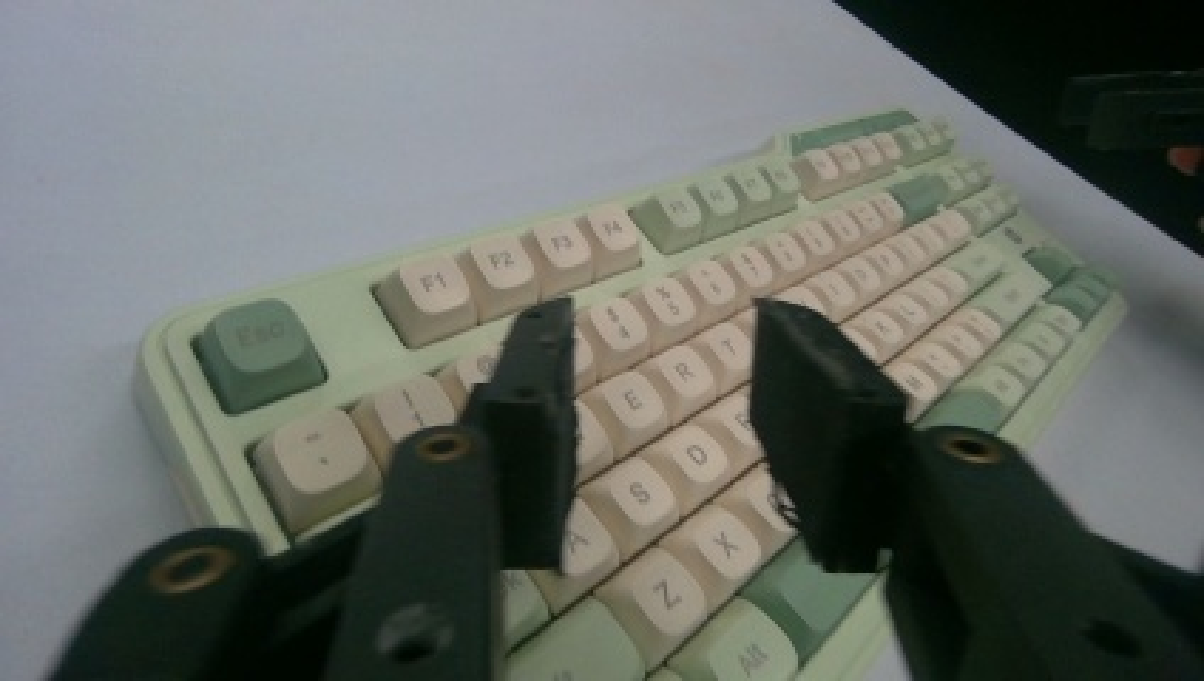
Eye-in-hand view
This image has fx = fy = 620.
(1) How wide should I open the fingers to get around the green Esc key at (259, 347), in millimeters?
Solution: ~20 mm
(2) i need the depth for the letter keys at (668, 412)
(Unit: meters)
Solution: ~0.151 m
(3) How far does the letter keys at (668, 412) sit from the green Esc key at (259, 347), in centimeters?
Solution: ~9.0 cm
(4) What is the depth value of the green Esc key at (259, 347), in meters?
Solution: ~0.117 m
